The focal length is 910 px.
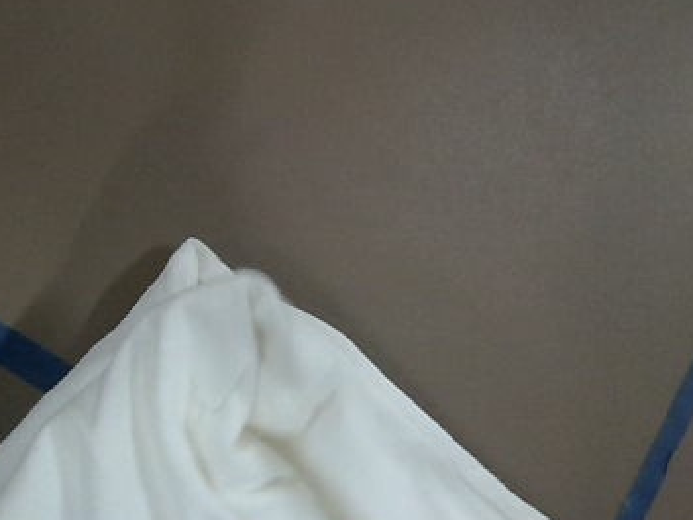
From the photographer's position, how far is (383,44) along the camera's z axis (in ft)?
0.926

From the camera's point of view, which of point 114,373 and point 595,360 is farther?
point 595,360

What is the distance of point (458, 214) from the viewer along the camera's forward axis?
0.291 m

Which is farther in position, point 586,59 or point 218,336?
point 586,59

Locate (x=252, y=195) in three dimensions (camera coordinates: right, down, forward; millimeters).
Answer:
(-28, -19, 267)

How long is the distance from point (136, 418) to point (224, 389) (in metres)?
0.025

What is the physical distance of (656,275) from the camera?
31.8 cm

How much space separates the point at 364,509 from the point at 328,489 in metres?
0.013

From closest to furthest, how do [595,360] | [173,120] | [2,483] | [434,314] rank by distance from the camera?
[2,483], [173,120], [434,314], [595,360]

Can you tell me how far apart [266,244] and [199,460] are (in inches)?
2.53

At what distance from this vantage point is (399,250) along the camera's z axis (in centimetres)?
28.4

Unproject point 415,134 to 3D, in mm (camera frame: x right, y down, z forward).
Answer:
(21, -39, 286)

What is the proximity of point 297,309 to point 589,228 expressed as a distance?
0.104 meters

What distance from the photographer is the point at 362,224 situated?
28.0cm

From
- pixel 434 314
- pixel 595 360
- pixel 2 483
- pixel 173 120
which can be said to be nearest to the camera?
pixel 2 483

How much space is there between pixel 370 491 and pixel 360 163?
0.318 ft

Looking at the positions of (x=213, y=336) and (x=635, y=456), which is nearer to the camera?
(x=213, y=336)

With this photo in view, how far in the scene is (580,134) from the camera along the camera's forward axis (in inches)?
12.10

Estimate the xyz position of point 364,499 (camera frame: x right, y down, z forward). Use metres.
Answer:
(0.005, 0.069, 0.272)

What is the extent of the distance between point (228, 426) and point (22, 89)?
0.358ft

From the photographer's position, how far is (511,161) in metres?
0.298

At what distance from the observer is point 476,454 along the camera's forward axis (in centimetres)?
29.4

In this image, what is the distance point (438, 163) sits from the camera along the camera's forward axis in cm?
28.9
